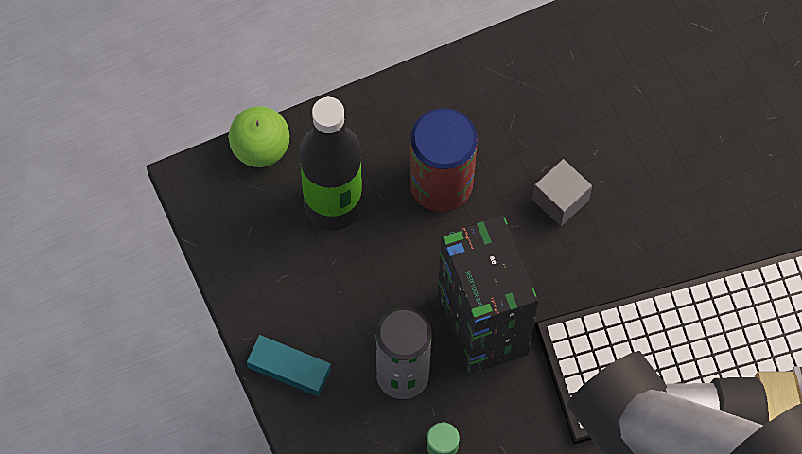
What depth does the camera see the spot at column 518, row 304 at? In m, please. No need to be exact.
Answer:
2.2 m.
What depth does the camera see the cube at column 562, row 192 at? In m, please. No need to be exact.
Answer:
2.4 m.
What depth does the camera see the cylinder at column 443, row 439 at? In m, please. No need to be exact.
Answer:
2.3 m.
What depth does the camera see the bottle at column 331, row 168 at? In m, please. No need to be exact.
Answer:
2.2 m.
What depth does the camera see the can at column 403, row 353 at? In m, please. No need to be exact.
Answer:
2.2 m.
What depth does the camera see the spot at column 740, row 319 at? In m, please. No need to be exact.
Answer:
2.3 m.
